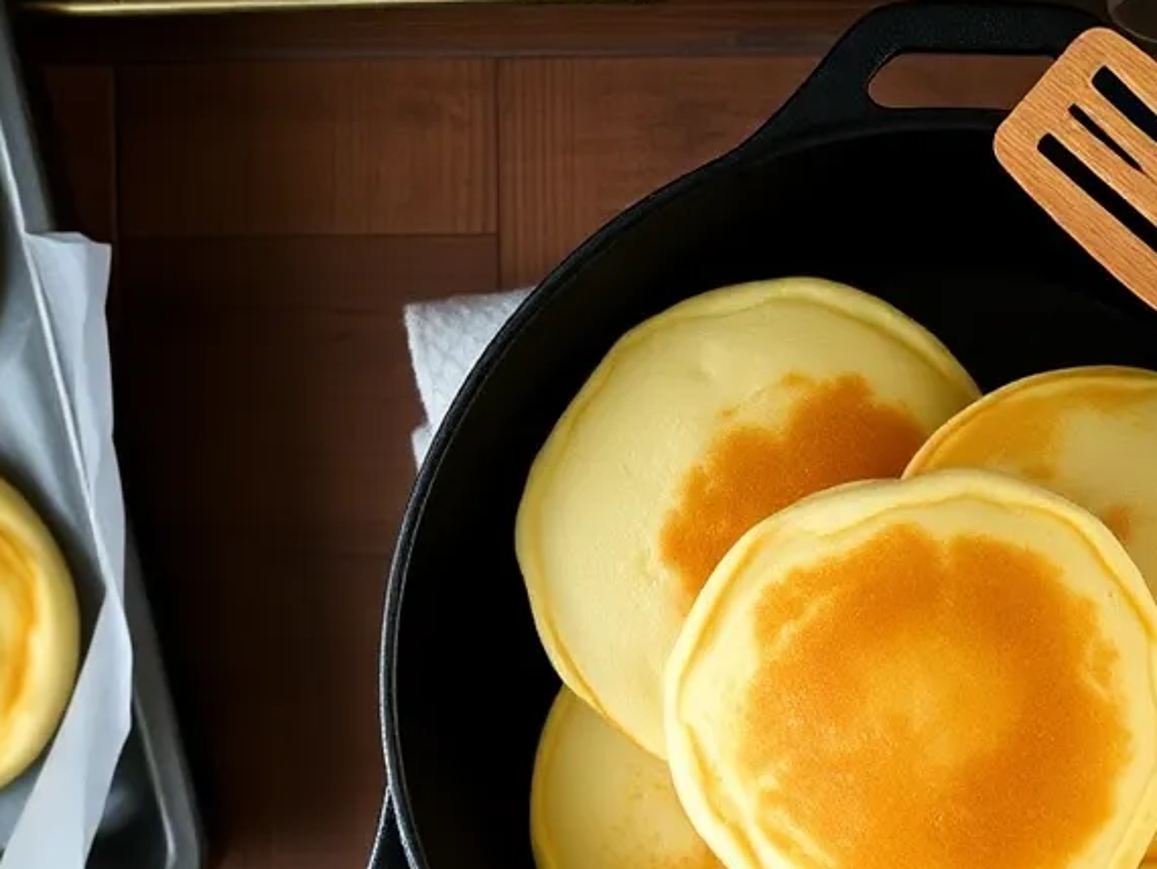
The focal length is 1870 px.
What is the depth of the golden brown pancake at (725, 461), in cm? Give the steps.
Edge pixels: (890, 305), (563, 683)
True size ≈ 12.4 cm
Size in pixels = √((890 - 563)² + (683 - 305)²) = 500 px
Distance = focal length × true size / size in pixels = 1870 × 12.4 / 500 = 46.4 cm
